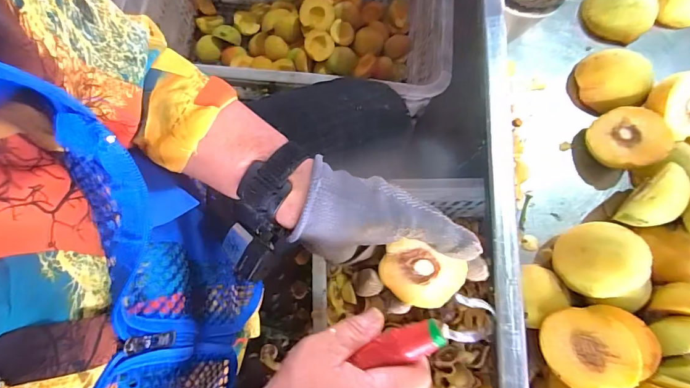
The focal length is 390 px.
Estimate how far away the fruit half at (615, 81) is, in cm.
39.0
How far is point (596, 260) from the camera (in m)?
0.301
